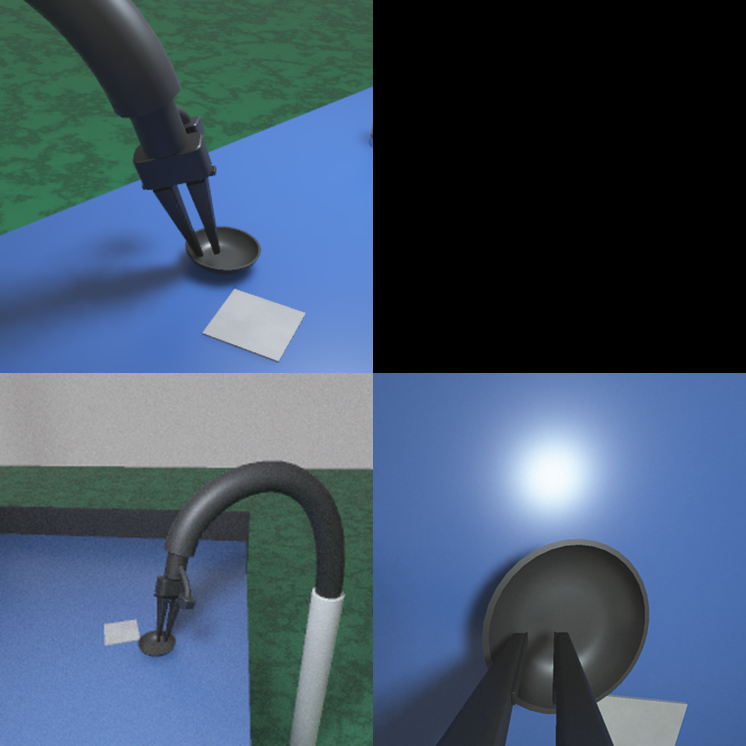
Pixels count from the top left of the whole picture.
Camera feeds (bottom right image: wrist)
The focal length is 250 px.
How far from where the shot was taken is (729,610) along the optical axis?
20.3cm

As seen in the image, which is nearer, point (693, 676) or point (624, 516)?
point (624, 516)

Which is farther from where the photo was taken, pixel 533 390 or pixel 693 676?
pixel 693 676

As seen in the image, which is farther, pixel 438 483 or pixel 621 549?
pixel 621 549

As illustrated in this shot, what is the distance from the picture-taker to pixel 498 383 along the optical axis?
4.95 inches

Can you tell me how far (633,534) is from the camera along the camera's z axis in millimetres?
163

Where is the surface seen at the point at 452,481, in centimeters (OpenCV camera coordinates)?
(-5.4, -3.9, 12.3)

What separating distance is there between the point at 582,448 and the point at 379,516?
0.365ft

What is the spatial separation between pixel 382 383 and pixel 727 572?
245mm

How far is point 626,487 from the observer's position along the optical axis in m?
0.157

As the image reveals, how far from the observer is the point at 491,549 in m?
0.133

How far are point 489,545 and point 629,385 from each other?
12.8cm

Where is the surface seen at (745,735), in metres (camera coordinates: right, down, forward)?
(0.171, 0.162, 0.228)

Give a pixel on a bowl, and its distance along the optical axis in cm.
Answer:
(574, 604), 14.9 cm

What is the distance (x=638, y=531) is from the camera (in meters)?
0.164

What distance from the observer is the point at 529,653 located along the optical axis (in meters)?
0.142

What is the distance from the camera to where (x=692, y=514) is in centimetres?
17.8

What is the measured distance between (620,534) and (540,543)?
0.054 metres
